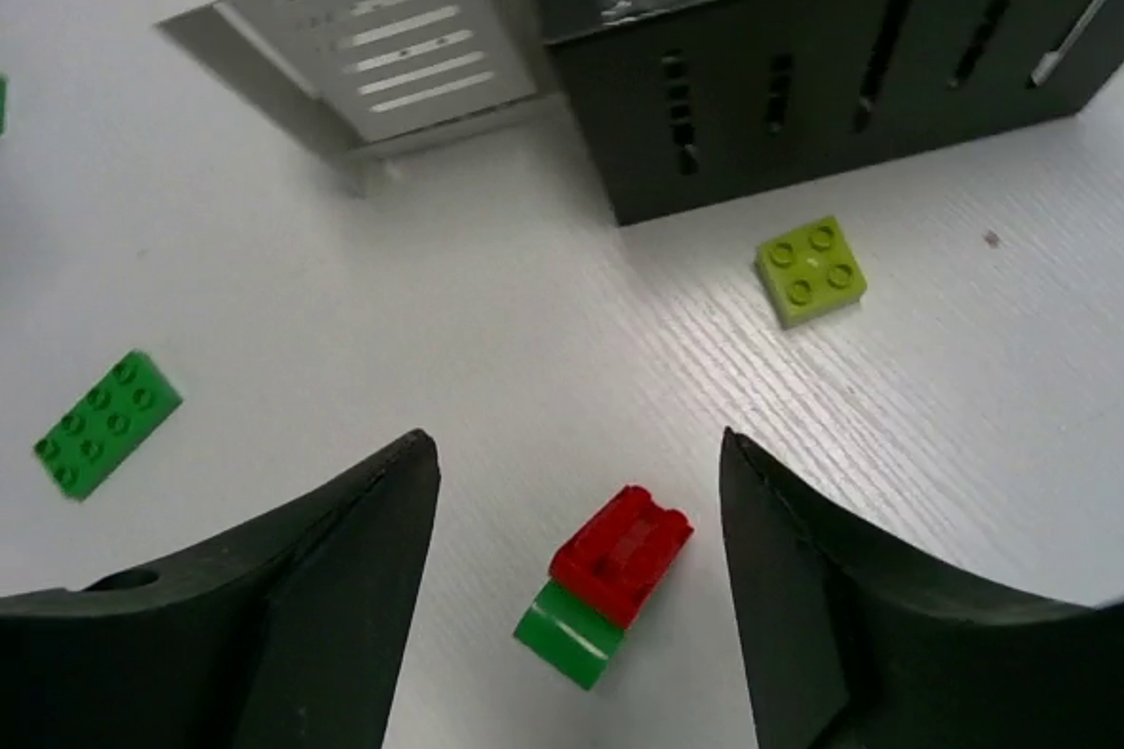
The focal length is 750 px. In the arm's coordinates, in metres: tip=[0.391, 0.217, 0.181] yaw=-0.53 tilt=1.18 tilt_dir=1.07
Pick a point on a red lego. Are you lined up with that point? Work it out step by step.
Red lego: at (615, 563)
Spot straight below the gripper: (622, 515)
Error right in the image ~ -0.002 m
Error up in the image ~ -0.018 m
Image right, in the arm's axes = (cos(yaw), sin(yaw)) = (cos(-0.53), sin(-0.53)) = (0.863, -0.506)
Image up, in the arm's axes = (-sin(yaw), cos(yaw)) = (0.506, 0.863)
Move = error right * image right + error up * image up = -0.002 * (0.863, -0.506) + (-0.018) * (0.506, 0.863) = (-0.011, -0.015) m
Target = tip + move = (0.391, 0.217) + (-0.011, -0.015) = (0.380, 0.202) m
Distance to move = sqrt((-0.011)**2 + (-0.015)**2) = 0.019 m
Lined up (within 0.02 m)? 0.019 < 0.02, so yes
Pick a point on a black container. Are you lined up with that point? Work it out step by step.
Black container: at (716, 31)
Spot straight below the gripper: (622, 515)
Error right in the image ~ 0.034 m
Error up in the image ~ 0.129 m
Image right, in the arm's axes = (cos(yaw), sin(yaw)) = (cos(-0.53), sin(-0.53)) = (0.863, -0.506)
Image up, in the arm's axes = (-sin(yaw), cos(yaw)) = (0.506, 0.863)
Move = error right * image right + error up * image up = 0.034 * (0.863, -0.506) + 0.129 * (0.506, 0.863) = (0.095, 0.094) m
Target = tip + move = (0.391, 0.217) + (0.095, 0.094) = (0.486, 0.311) m
Distance to move = sqrt(0.095**2 + 0.094**2) = 0.134 m
Lined up (within 0.02 m)? 0.134 >= 0.02, so no
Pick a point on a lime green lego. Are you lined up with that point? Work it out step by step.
Lime green lego: at (809, 270)
Spot straight below the gripper: (622, 515)
Error right in the image ~ 0.077 m
Error up in the image ~ 0.101 m
Image right, in the arm's axes = (cos(yaw), sin(yaw)) = (cos(-0.53), sin(-0.53)) = (0.863, -0.506)
Image up, in the arm's axes = (-sin(yaw), cos(yaw)) = (0.506, 0.863)
Move = error right * image right + error up * image up = 0.077 * (0.863, -0.506) + 0.101 * (0.506, 0.863) = (0.118, 0.048) m
Target = tip + move = (0.391, 0.217) + (0.118, 0.048) = (0.509, 0.265) m
Distance to move = sqrt(0.118**2 + 0.048**2) = 0.127 m
Lined up (within 0.02 m)? 0.127 >= 0.02, so no
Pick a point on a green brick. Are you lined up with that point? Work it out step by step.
Green brick: at (134, 398)
Spot straight below the gripper: (622, 515)
Error right in the image ~ -0.223 m
Error up in the image ~ 0.054 m
Image right, in the arm's axes = (cos(yaw), sin(yaw)) = (cos(-0.53), sin(-0.53)) = (0.863, -0.506)
Image up, in the arm's axes = (-sin(yaw), cos(yaw)) = (0.506, 0.863)
Move = error right * image right + error up * image up = -0.223 * (0.863, -0.506) + 0.054 * (0.506, 0.863) = (-0.165, 0.159) m
Target = tip + move = (0.391, 0.217) + (-0.165, 0.159) = (0.226, 0.376) m
Distance to move = sqrt((-0.165)**2 + 0.159**2) = 0.229 m
Lined up (within 0.02 m)? 0.229 >= 0.02, so no
